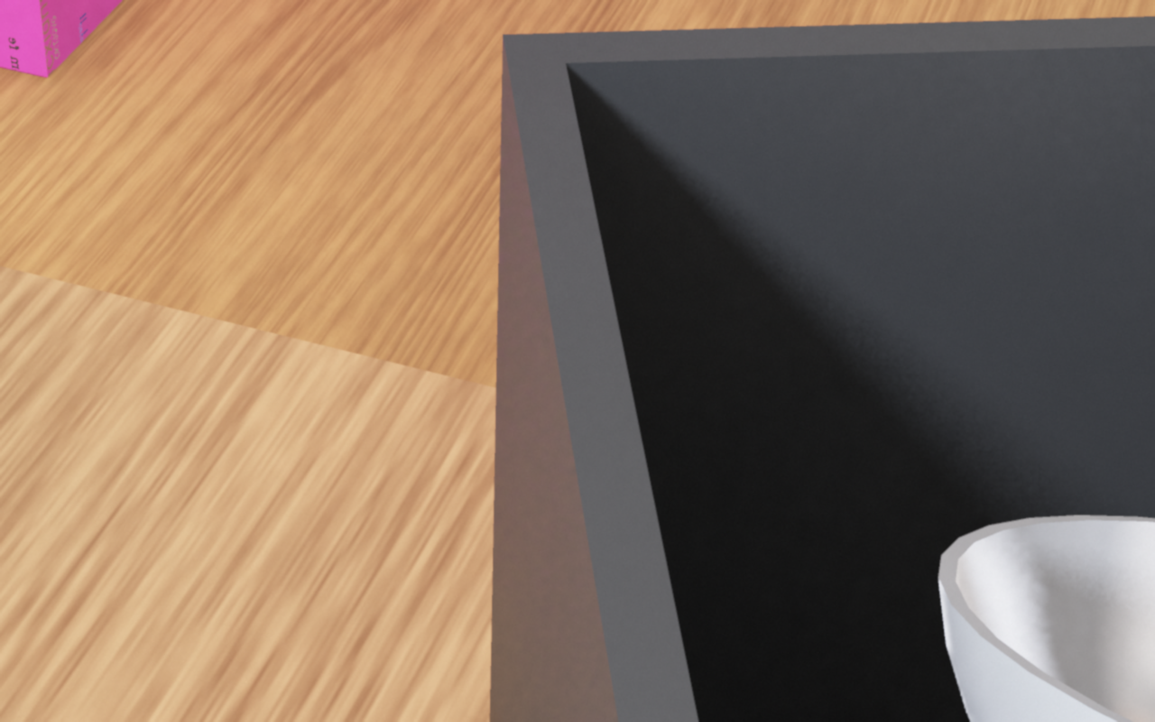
Find the real distance, not the image one, between the point at (1089, 632) and the point at (727, 11).
(1) 1.818 m
(2) 1.016 m
Answer:
1
Find the real distance, not the image one, between the point at (502, 175) and the point at (835, 441).
(1) 0.229 m
(2) 0.110 m
(3) 0.476 m
(4) 0.053 m
Answer:
2
Find the real distance, not the image one, between the point at (654, 353) and the point at (492, 281).
(1) 1.363 m
(2) 0.823 m
(3) 3.742 m
(4) 2.259 m
Answer:
1
